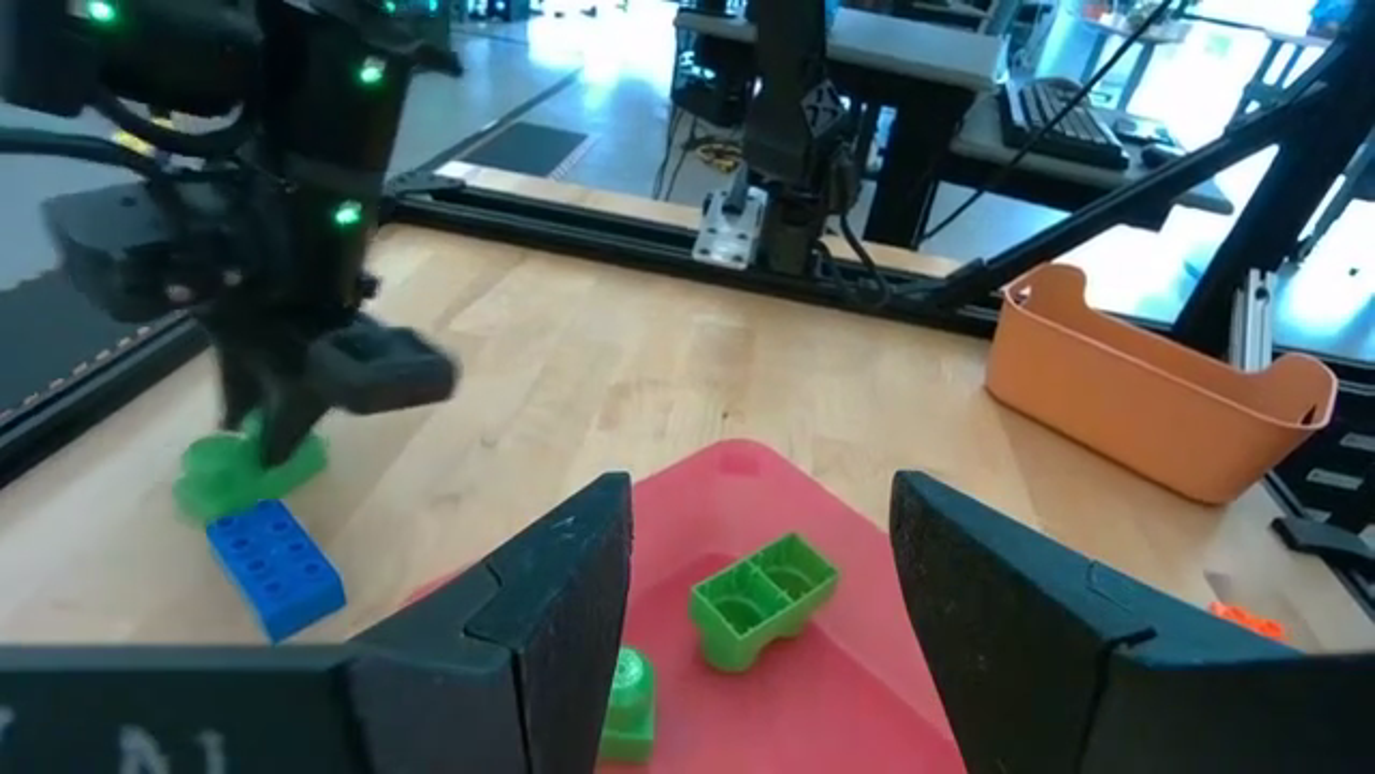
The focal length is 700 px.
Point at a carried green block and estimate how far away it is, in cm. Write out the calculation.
Pixel: (757, 600)
Opposite edges: (701, 641), (824, 557)
Span in the image = √((824 - 701)² + (641 - 557)²) = 149 px
Real span ≈ 6.6 cm
Depth = focal length × real span / span in the image = 700 × 6.6 / 149 = 31.0 cm
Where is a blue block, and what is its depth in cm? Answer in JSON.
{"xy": [280, 568], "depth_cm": 29.4}
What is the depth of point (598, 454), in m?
0.415
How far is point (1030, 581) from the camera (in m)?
0.069
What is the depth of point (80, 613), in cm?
28.4
